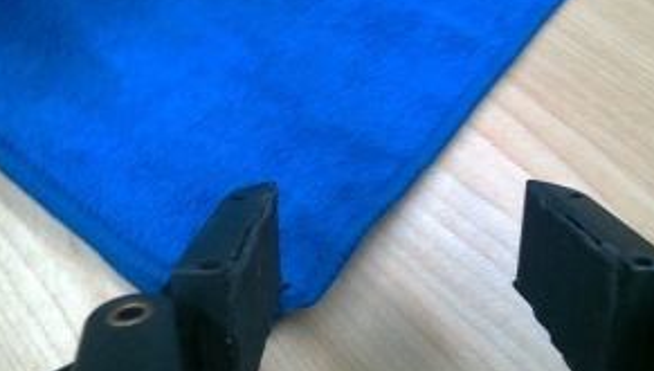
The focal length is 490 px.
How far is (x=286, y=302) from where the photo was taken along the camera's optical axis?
13.0cm

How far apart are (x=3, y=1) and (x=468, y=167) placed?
6.49 inches

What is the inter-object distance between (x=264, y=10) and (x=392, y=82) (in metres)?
0.054

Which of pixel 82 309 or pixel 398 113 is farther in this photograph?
pixel 398 113

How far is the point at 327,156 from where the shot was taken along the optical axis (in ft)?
0.498

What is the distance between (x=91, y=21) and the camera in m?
0.170

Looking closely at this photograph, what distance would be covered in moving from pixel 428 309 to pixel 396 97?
0.228 feet

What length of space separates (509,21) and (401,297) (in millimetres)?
112

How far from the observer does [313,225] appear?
0.141m

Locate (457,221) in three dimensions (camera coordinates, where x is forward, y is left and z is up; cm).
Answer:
(14.3, -3.9, -1.1)

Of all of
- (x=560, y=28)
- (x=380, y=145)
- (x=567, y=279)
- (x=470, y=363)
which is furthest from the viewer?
(x=560, y=28)

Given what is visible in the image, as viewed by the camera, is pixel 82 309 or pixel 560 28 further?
pixel 560 28

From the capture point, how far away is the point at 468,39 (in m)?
0.173

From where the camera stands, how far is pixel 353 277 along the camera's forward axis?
5.36 inches

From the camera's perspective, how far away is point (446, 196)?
147 millimetres

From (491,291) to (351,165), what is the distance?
5.5 centimetres

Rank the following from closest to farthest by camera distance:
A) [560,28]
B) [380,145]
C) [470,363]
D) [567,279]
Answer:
[567,279], [470,363], [380,145], [560,28]

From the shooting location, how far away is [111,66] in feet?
0.532

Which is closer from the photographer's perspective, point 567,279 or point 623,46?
point 567,279

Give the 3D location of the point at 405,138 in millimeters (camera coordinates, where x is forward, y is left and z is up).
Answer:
(155, -25, 15)

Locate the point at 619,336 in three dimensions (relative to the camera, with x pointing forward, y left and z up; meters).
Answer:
(0.068, -0.042, -0.022)

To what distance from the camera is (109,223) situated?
140 millimetres

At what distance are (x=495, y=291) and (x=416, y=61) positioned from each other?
0.269 ft
